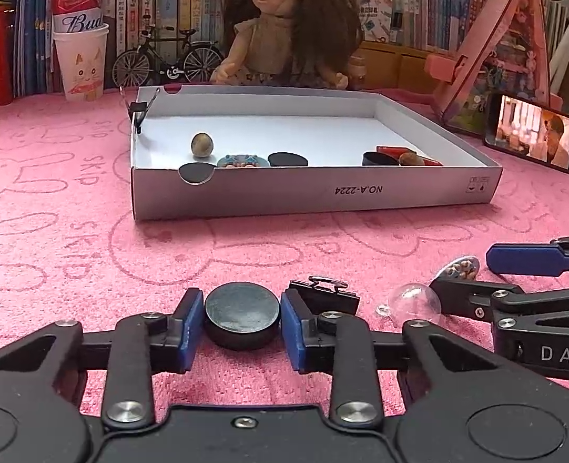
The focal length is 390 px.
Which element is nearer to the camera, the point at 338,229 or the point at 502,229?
the point at 338,229

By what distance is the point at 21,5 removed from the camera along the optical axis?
0.390m

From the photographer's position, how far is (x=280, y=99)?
1.461ft

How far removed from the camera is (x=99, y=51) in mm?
428

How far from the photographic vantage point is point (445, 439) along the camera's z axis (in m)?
0.054

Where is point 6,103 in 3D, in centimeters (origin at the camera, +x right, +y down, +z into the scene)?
(-38.9, -17.6, 43.0)

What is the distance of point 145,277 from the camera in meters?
0.191

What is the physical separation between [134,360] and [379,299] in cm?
14.8

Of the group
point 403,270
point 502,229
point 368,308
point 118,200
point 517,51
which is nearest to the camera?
point 368,308

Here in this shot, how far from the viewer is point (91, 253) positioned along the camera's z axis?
0.199 metres

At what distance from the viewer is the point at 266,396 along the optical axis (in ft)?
0.473

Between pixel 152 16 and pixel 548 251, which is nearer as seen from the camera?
pixel 548 251

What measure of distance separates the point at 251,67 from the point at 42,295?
1.414 feet

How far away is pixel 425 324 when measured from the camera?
0.101 meters

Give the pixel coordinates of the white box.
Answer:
(316, 190)

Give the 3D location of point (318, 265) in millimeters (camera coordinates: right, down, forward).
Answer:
(19, 19, 219)

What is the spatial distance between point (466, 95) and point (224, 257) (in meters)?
0.444

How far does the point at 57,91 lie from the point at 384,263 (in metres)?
0.508
